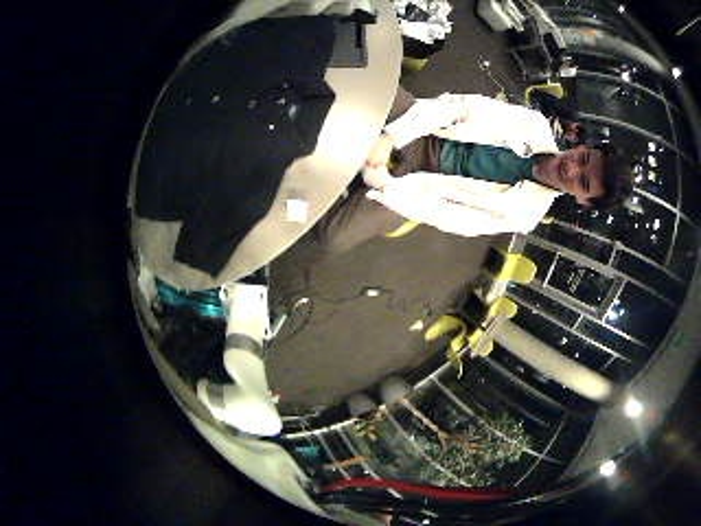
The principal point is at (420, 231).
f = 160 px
I need the depth offset of the spot at (x=498, y=305) relative to the spot at (x=441, y=253), please. Roughly is fine. -> Around 3 feet deeper.
Estimate how far from the lens the spot at (x=377, y=375) is. Roughly is fine. -> Roughly 6 feet from the viewpoint.
i need the depth for the spot at (x=323, y=292)
Roughly is fine. -> Around 4 feet.
Is the spot at (x=465, y=237) at less than 3 feet from the camera? (Y/N) -> N
Farther one, the spot at (x=329, y=288) or the spot at (x=428, y=360)? -> The spot at (x=428, y=360) is more distant.
